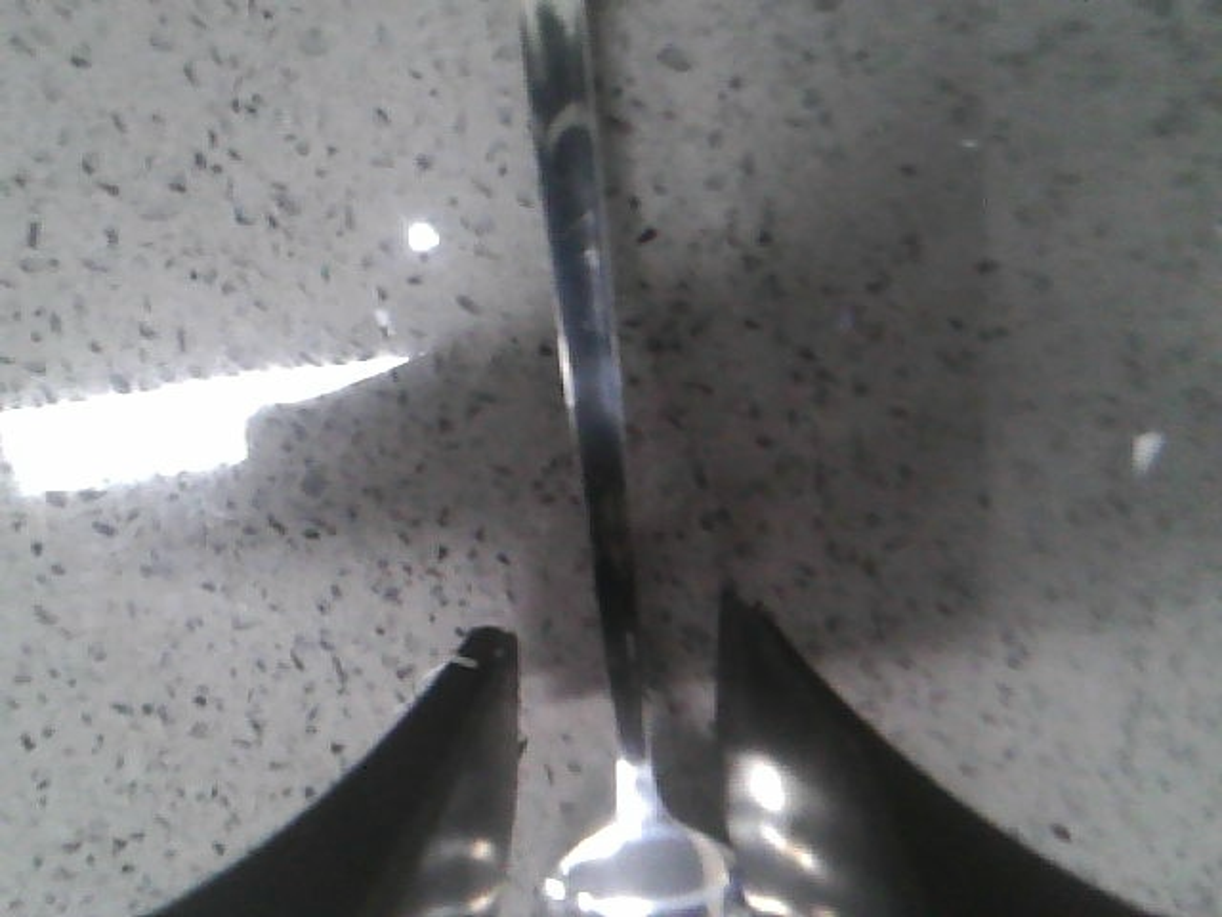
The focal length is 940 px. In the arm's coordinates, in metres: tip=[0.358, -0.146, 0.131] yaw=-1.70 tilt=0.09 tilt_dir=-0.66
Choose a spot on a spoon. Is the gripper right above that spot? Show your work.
Spoon: at (642, 868)
Where the gripper would land: (620, 619)
Error right in the picture: about 0.002 m
Error up in the picture: about -0.038 m
Picture right, in the arm's axes = (cos(yaw), sin(yaw)) = (cos(-1.70), sin(-1.70)) = (-0.129, -0.992)
Picture up, in the arm's axes = (-sin(yaw), cos(yaw)) = (0.992, -0.129)
Move = error right * picture right + error up * picture up = 0.002 * (-0.129, -0.992) + (-0.038) * (0.992, -0.129) = (-0.038, 0.003) m
New position = tip + move = (0.358, -0.146) + (-0.038, 0.003) = (0.320, -0.143) m
Distance to move = sqrt((-0.038)^2 + 0.003^2) = 0.038 m
Lined up (within 0.02 m)? 0.038 >= 0.02, so no
